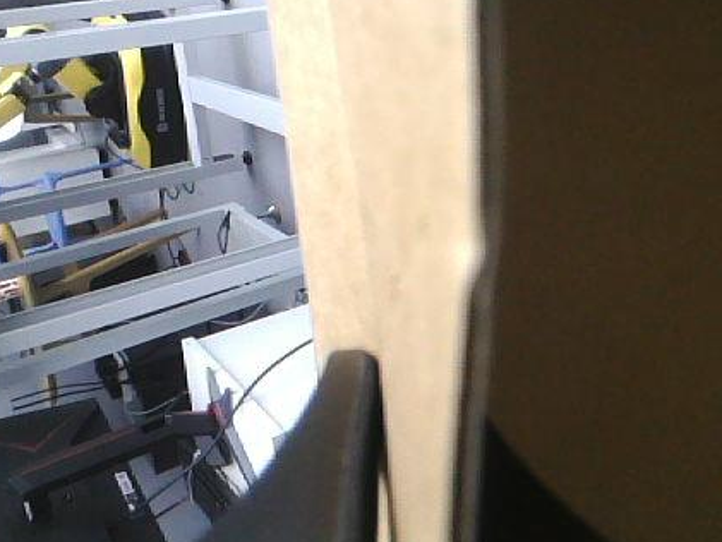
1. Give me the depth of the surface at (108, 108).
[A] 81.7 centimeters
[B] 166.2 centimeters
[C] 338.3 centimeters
C
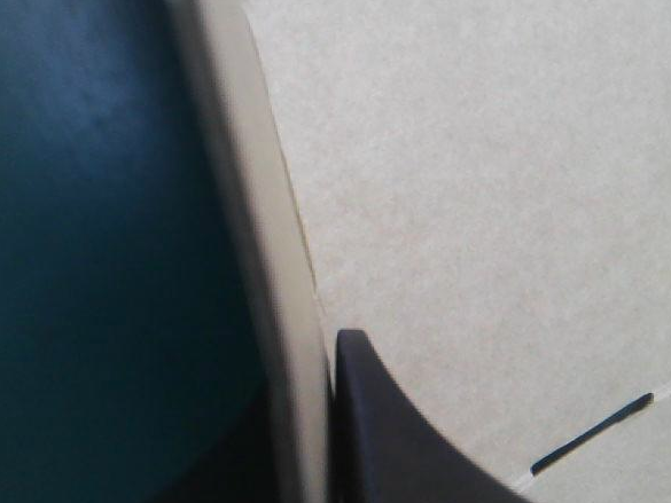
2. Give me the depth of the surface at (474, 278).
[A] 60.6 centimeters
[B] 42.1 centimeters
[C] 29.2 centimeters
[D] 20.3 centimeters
D
